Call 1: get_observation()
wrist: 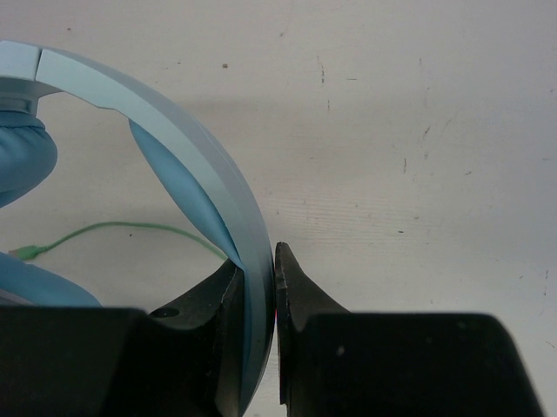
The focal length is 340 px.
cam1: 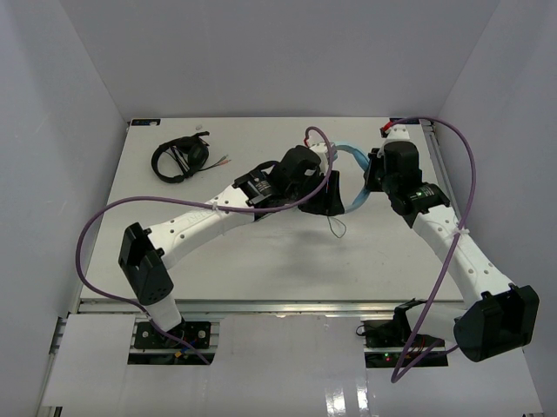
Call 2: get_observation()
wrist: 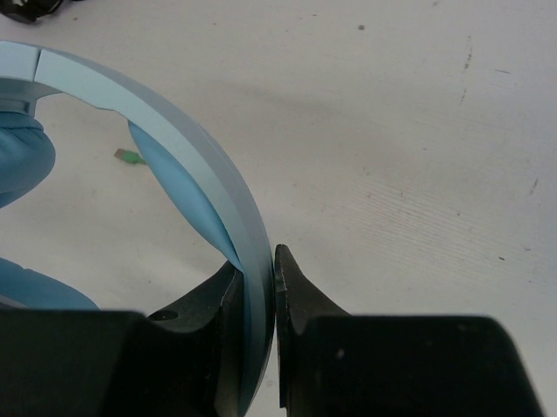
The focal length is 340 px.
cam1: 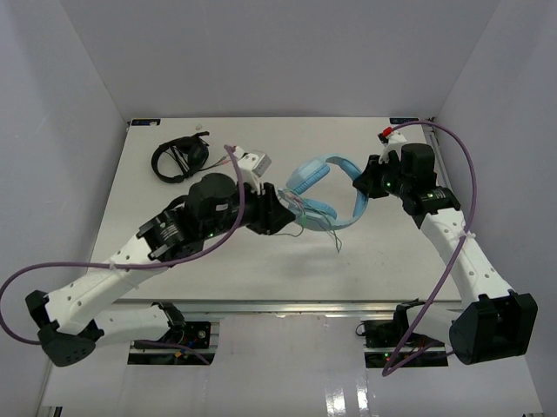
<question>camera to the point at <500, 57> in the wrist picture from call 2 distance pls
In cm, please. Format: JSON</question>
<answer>{"result_cm": 31.8}</answer>
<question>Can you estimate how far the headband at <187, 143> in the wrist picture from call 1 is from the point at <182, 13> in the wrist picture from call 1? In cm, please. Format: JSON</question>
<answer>{"result_cm": 38.5}</answer>
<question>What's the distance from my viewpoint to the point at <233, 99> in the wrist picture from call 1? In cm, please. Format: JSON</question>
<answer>{"result_cm": 38.2}</answer>
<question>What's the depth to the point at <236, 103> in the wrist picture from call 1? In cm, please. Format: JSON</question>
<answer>{"result_cm": 38.1}</answer>
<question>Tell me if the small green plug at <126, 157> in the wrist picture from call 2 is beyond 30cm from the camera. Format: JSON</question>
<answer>{"result": true}</answer>
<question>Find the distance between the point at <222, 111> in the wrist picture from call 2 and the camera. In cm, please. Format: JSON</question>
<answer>{"result_cm": 40.0}</answer>
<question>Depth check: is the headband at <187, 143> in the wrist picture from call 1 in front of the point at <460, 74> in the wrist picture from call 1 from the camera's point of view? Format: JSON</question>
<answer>{"result": true}</answer>
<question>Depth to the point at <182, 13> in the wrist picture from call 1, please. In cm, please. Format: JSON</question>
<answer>{"result_cm": 40.2}</answer>
